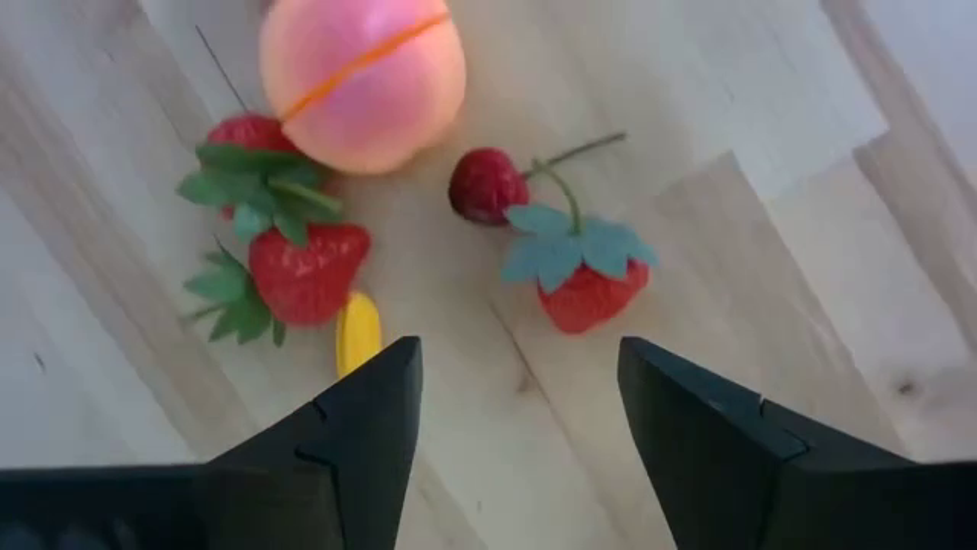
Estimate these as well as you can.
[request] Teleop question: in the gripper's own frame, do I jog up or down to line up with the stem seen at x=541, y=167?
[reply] Up
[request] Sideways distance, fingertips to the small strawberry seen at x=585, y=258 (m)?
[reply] Right 0.018 meters
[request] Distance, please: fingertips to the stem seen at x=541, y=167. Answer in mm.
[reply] Roughly 70 millimeters
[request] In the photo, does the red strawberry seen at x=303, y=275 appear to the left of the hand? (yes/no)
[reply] Yes
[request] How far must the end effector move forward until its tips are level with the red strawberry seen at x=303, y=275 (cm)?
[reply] Roughly 3.1 centimeters
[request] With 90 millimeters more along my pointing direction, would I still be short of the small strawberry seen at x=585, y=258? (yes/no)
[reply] No
